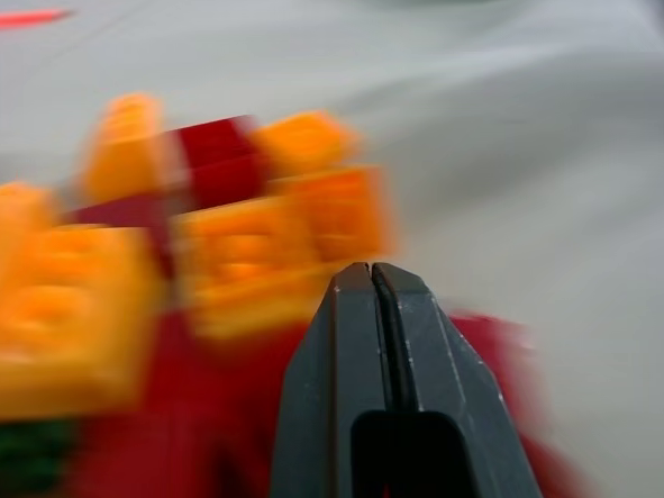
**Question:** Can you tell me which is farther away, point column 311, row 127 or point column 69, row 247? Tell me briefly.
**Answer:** Point column 311, row 127, I'd say.

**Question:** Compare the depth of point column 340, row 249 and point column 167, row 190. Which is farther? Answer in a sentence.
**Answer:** The farther one is point column 167, row 190.

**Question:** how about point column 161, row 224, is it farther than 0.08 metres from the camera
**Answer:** yep

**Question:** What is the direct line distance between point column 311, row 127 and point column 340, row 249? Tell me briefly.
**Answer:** Roughly 0.064 metres.

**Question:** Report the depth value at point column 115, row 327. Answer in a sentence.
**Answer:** The camera is 0.107 metres from point column 115, row 327.

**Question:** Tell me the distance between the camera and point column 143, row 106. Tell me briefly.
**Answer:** About 0.178 metres from the camera.

